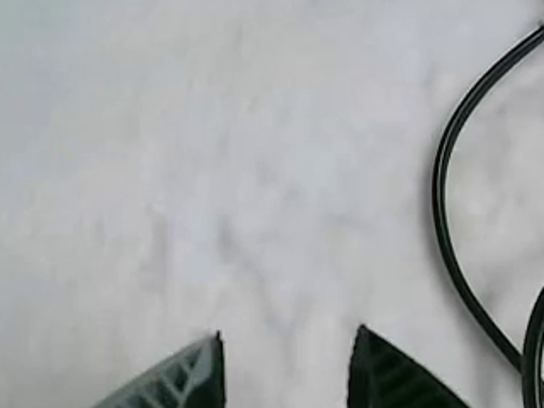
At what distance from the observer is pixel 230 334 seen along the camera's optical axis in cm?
21.1

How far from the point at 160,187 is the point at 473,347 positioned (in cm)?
10.9

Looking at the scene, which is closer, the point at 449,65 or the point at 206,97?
the point at 449,65

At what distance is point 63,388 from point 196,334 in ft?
0.13

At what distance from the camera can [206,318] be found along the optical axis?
0.21 metres

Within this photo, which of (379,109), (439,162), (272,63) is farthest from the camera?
(272,63)

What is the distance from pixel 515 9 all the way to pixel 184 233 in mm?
125

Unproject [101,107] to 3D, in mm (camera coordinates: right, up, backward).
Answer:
(-60, 34, -271)

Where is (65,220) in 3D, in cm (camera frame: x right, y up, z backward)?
(-6.7, -0.5, -24.9)

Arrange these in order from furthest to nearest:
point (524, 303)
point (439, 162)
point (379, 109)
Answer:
point (379, 109) → point (439, 162) → point (524, 303)

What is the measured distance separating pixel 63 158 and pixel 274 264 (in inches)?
3.60

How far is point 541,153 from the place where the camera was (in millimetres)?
213

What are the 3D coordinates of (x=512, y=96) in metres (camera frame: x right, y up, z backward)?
(0.070, 0.032, -0.225)

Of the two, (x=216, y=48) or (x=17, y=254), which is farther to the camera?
(x=216, y=48)

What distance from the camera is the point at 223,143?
24.7 centimetres

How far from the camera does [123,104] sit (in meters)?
0.27

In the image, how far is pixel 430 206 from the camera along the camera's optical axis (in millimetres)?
214

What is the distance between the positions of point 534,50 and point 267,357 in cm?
12.1

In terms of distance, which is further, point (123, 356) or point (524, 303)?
point (123, 356)

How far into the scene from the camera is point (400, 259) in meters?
0.21

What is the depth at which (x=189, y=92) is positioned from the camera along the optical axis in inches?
10.35

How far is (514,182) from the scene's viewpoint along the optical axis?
0.690ft

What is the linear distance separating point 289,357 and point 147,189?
0.08 m
